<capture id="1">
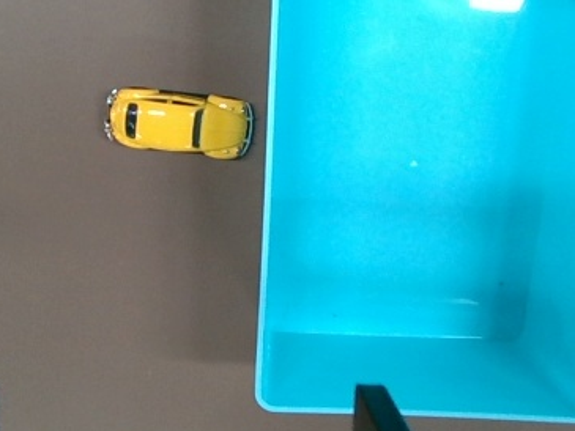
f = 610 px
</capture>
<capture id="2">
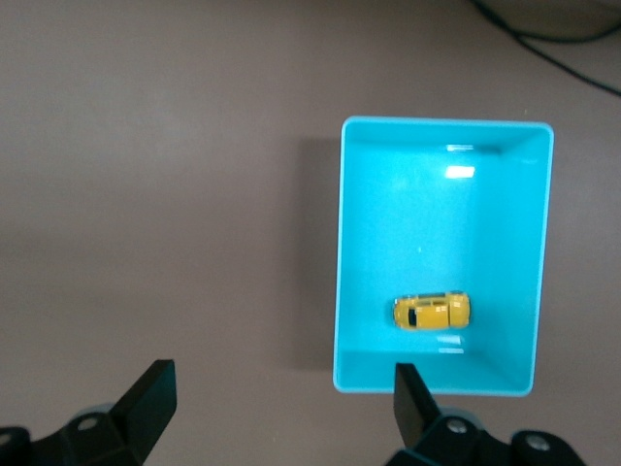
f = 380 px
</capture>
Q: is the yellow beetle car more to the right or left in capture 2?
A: right
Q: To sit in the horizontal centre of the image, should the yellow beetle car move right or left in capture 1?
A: right
